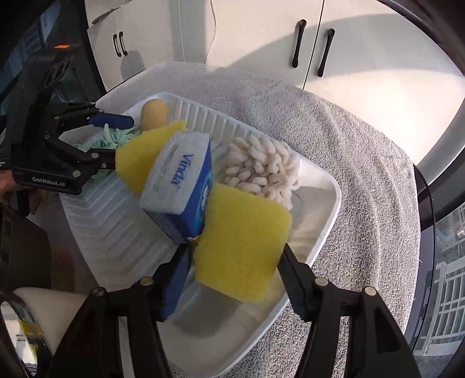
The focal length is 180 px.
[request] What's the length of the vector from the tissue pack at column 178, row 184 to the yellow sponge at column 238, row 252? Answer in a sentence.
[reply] The 3D distance between the tissue pack at column 178, row 184 and the yellow sponge at column 238, row 252 comes to 5.2 centimetres.
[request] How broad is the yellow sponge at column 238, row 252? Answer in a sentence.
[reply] A grasp on the yellow sponge at column 238, row 252 requires a jaw opening of about 5.0 centimetres.
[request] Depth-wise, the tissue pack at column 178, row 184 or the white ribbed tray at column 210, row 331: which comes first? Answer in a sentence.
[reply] Checking the tissue pack at column 178, row 184 against the white ribbed tray at column 210, row 331, the one with less depth is the tissue pack.
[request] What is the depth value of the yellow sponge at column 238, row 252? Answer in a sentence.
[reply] The range from the camera to the yellow sponge at column 238, row 252 is 10.2 centimetres.
